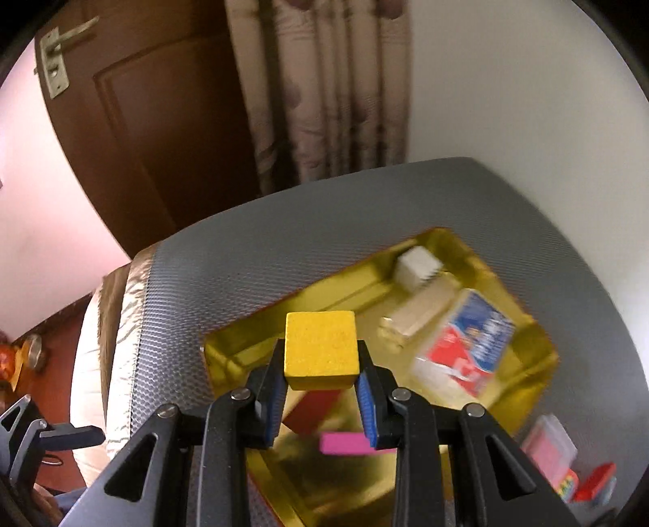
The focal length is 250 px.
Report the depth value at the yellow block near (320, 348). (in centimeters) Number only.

10.1

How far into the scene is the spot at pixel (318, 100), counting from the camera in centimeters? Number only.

50.1

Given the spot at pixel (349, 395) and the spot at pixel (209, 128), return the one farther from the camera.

spot at pixel (209, 128)

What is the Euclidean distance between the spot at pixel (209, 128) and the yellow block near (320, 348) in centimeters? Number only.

53.0

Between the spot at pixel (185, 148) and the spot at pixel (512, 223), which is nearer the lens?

spot at pixel (512, 223)

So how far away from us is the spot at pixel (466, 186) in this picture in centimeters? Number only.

35.3

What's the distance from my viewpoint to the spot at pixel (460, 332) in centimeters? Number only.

17.2

